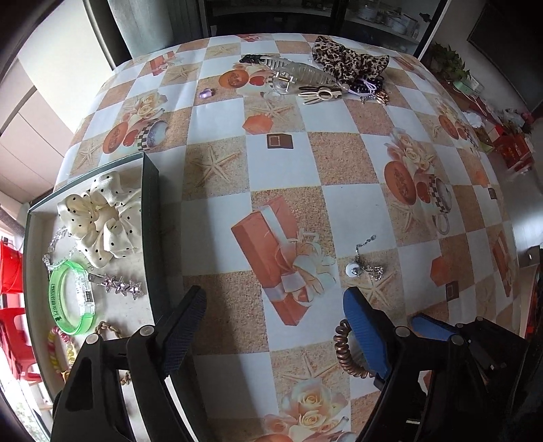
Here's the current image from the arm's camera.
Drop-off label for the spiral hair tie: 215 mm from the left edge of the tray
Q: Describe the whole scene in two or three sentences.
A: A table with a checked covering printed with starfish, shells and flowers has small hair accessories and trinkets scattered on it. On the left is a dark-rimmed tray with a white interior, holding a dotted scrunchie, a bright green ring and some jewellery. Black gripper parts reach in from the bottom of the picture.
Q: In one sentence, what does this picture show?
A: It shows a black gripper over a patterned table, with hair accessories and trinkets lying on the table and in a tray on the left.
Q: Estimate how far from the lens point (328,281) is. (in millimeters)
A: It's 163 mm away.
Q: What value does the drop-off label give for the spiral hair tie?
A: The label gives 215 mm.
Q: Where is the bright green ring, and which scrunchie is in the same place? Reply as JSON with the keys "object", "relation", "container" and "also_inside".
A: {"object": "bright green ring", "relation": "in", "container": "dark-rimmed tray", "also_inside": "dotted scrunchie"}
